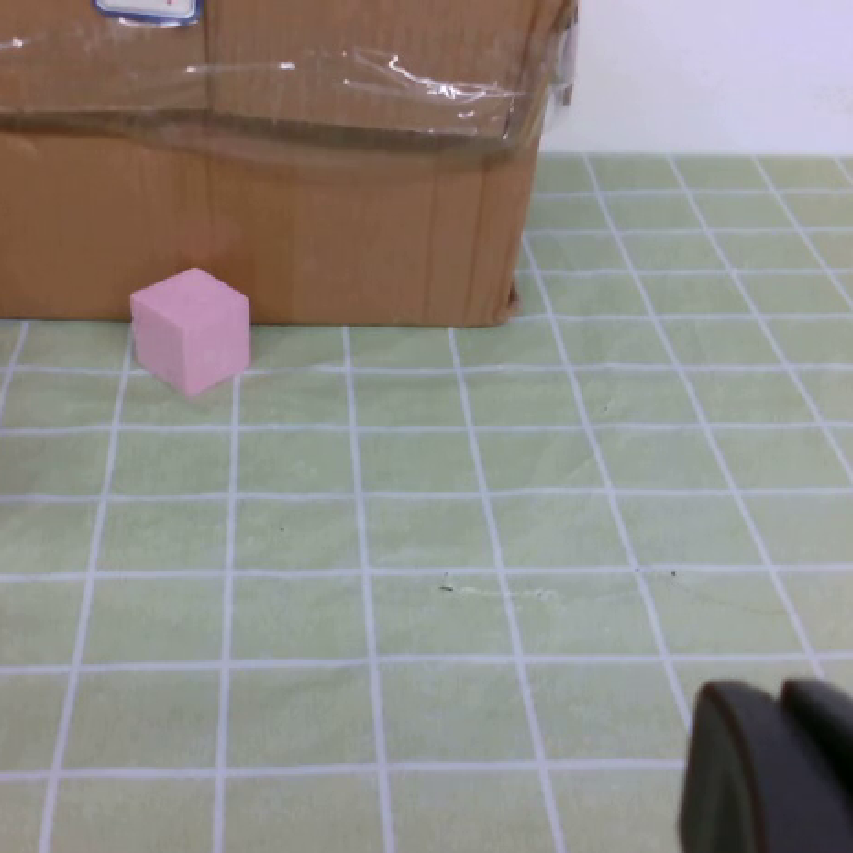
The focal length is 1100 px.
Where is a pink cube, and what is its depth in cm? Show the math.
Location: (191, 320)
Edge pixels: (138, 355), (248, 309)
Span in the image = sqrt((248 - 138)**2 + (355 - 309)**2) = 119 px
Actual span ~ 4.7 cm
Distance from the camera = focal length * actual span / span in the image = 1100 * 4.7 / 119 = 43.4 cm
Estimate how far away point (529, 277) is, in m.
0.493
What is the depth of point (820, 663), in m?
0.342
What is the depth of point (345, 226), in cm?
42.4
